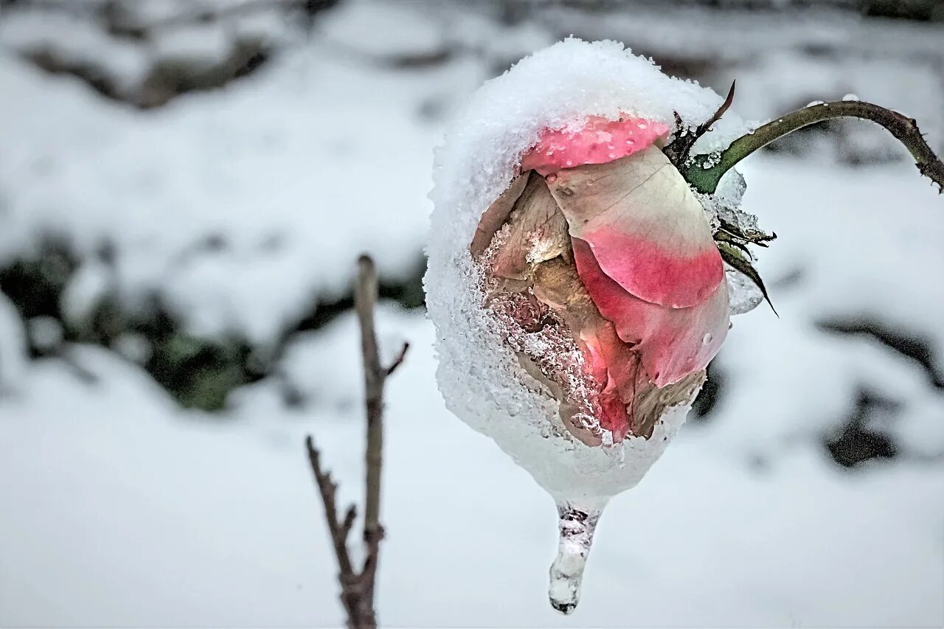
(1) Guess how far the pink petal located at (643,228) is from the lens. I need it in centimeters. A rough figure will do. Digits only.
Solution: 16
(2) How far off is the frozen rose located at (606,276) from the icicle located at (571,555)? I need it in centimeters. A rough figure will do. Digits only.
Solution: 6
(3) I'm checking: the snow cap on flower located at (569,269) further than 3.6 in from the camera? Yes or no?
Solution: Yes
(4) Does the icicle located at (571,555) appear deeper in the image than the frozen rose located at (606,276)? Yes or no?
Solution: Yes
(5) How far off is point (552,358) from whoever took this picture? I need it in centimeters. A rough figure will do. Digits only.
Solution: 16
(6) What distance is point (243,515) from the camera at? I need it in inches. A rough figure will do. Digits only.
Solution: 10
